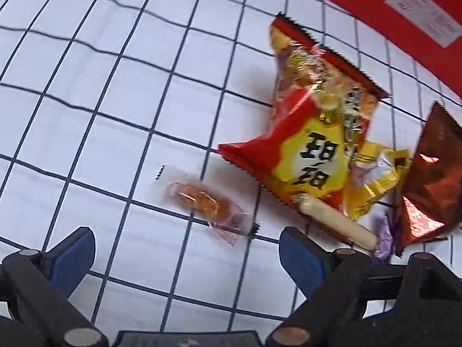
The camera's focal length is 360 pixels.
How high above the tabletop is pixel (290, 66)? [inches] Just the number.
2.3
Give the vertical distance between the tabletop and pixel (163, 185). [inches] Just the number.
0.0
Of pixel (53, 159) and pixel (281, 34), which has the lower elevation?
pixel (53, 159)
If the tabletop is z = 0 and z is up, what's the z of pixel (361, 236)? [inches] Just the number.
0.6
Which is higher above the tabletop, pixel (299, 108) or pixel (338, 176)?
pixel (299, 108)
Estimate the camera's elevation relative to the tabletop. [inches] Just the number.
8.1
